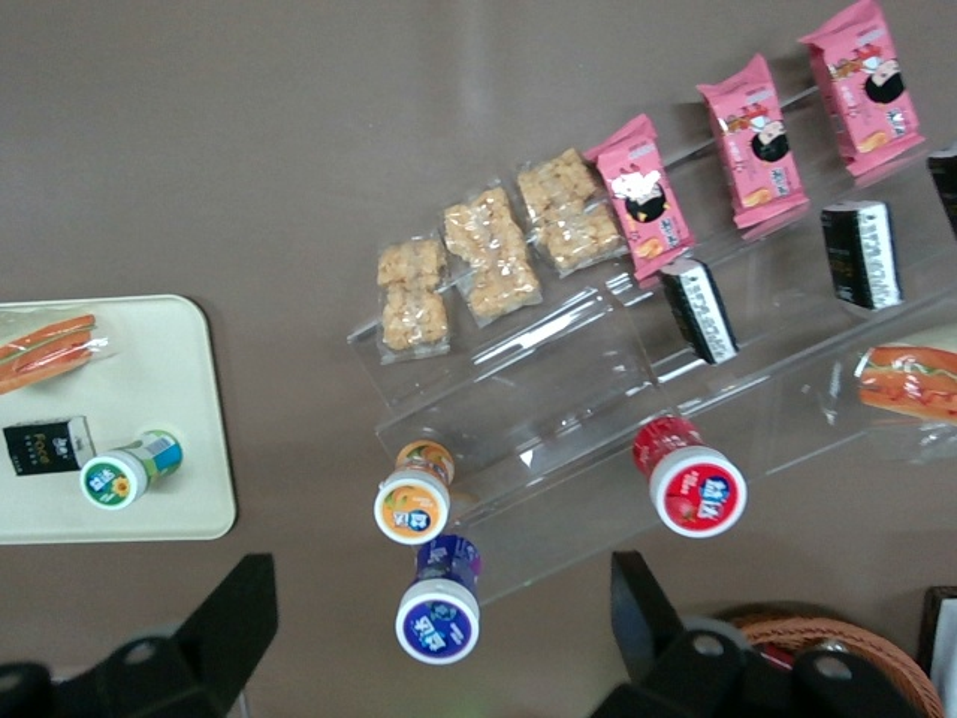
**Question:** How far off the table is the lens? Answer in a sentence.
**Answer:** The camera is at 0.560 m.

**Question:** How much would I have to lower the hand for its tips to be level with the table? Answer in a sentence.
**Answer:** The drop is 0.420 m.

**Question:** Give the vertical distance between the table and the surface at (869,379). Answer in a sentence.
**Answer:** It's 0.160 m up.

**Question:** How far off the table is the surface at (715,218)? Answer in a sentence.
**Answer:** It's 0.000 m up.

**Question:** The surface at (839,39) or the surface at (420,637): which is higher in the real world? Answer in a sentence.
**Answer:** The surface at (420,637) is higher.

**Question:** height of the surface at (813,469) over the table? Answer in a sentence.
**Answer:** Its height is 0.000 m.

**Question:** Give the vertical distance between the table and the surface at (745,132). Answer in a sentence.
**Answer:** It's 0.067 m up.

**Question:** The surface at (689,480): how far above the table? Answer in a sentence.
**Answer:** Its height is 0.230 m.

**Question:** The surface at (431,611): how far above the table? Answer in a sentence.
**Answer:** It's 0.230 m up.

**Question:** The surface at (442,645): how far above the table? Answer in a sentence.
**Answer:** It's 0.231 m up.

